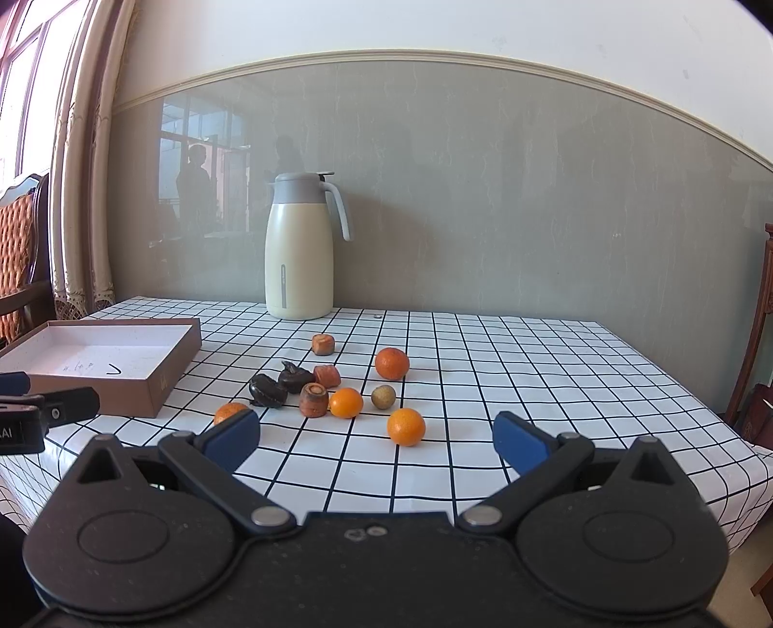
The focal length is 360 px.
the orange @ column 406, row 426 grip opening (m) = 0.036
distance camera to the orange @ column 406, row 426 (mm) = 311
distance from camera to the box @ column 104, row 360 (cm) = 43.2
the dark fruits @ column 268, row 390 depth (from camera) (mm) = 361
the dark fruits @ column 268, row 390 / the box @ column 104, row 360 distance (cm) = 31.5
